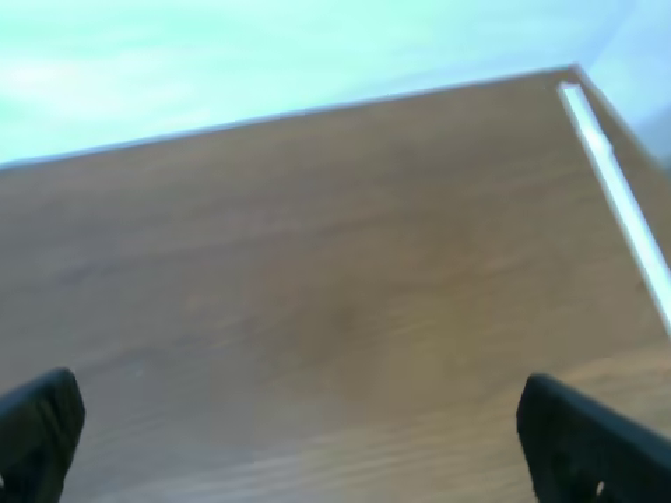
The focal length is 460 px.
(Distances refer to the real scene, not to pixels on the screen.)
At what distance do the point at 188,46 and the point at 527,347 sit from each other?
1.482ft

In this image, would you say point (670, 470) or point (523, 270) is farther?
point (523, 270)

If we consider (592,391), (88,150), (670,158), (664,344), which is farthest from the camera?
(670,158)

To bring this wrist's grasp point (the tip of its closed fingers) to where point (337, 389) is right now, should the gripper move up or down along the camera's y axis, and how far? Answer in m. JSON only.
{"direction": "down", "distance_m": 0.094}

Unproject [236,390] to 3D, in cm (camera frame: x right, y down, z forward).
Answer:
(-8.9, 12.6, 40.5)

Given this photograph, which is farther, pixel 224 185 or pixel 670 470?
pixel 224 185

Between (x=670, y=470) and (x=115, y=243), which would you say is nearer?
(x=670, y=470)

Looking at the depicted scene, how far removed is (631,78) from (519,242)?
1.432 ft

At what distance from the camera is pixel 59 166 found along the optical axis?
0.509m

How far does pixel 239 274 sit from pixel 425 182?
0.243 meters

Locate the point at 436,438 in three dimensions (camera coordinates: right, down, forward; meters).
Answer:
(0.087, 0.162, 0.402)

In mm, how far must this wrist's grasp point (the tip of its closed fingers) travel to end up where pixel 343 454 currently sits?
321

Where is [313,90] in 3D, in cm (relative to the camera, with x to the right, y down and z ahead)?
(-2.8, -19.8, 56.3)

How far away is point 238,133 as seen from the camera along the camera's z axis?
1.837 feet

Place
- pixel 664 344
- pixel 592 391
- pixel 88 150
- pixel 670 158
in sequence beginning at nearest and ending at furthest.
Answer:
pixel 592 391 → pixel 664 344 → pixel 88 150 → pixel 670 158

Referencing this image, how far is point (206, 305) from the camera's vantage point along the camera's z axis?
444 millimetres

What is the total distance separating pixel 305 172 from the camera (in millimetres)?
538

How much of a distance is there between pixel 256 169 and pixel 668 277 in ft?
1.516

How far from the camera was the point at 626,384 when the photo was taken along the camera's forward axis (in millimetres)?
446

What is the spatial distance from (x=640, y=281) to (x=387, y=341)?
28.3cm

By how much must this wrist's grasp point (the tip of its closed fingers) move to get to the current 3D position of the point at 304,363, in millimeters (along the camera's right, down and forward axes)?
(-22, 73, 326)

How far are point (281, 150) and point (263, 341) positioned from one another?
0.241 meters

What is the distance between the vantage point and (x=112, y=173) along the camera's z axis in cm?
51.1

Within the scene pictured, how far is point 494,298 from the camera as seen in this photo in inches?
18.87

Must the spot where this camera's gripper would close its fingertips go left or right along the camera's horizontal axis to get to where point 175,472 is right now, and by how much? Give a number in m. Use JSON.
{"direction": "left", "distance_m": 0.124}

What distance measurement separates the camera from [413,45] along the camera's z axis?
21.86 inches

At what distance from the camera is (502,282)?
1.607 feet
